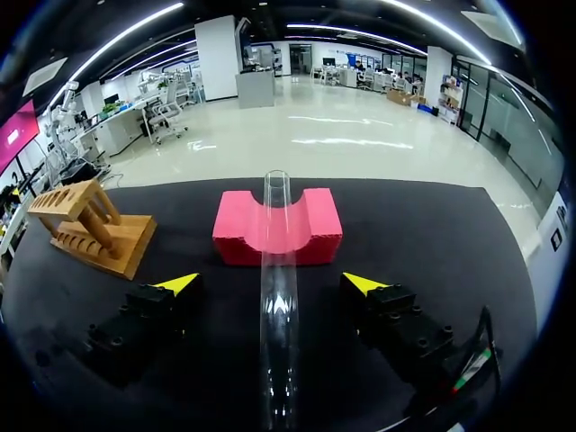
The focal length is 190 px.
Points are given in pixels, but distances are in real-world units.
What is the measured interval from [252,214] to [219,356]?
0.321ft

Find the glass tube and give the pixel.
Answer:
[278,297]

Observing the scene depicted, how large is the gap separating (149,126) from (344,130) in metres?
3.108

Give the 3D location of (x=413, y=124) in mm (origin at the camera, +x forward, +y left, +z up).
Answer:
(2802, -2754, 1707)

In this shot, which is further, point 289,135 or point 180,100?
point 180,100

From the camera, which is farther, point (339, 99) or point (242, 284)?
point (339, 99)

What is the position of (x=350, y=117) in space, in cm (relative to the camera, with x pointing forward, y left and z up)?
(272.1, -122.8, 152.8)

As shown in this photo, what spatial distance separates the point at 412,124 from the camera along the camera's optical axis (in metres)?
2.786

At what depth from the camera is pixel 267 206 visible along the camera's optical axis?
13.7 cm

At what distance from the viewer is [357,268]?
129 mm

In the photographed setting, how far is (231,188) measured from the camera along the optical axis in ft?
0.669

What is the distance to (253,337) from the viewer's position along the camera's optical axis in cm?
9.7

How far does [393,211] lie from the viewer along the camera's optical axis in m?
0.170

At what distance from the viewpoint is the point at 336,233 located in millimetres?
110

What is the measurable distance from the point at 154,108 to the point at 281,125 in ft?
7.098

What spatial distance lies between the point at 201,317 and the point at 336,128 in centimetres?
273.5

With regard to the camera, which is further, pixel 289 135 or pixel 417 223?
pixel 289 135

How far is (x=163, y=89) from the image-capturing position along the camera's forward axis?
2956 mm
